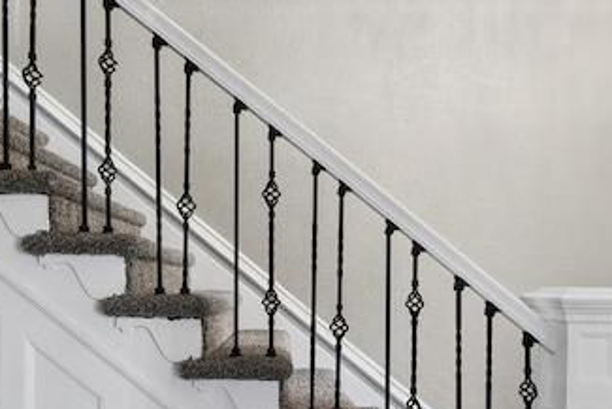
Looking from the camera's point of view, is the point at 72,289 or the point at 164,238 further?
the point at 164,238

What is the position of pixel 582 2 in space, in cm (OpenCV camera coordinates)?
(132, -95, 353)

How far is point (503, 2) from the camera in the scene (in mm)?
3482

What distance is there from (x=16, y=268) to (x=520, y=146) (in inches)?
92.6

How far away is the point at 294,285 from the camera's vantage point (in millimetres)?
3292

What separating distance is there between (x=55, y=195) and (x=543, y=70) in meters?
2.37

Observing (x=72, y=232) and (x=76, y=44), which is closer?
(x=72, y=232)

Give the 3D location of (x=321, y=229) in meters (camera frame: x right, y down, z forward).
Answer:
(0.07, 0.12, 3.35)

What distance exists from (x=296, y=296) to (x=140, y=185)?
0.87 metres

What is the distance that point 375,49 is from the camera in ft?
11.2

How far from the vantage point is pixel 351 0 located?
3413 millimetres

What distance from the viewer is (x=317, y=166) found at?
2.21m

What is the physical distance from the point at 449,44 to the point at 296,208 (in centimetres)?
106

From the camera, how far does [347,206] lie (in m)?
3.34

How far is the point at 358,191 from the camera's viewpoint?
2228mm

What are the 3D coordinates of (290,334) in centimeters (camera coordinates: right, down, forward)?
(-7, 58, 310)

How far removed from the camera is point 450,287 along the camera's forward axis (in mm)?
3339

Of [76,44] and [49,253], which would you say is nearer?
[49,253]

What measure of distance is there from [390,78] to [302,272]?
1.00m

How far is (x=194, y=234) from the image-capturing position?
3.16 meters

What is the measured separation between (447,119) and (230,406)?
186 centimetres
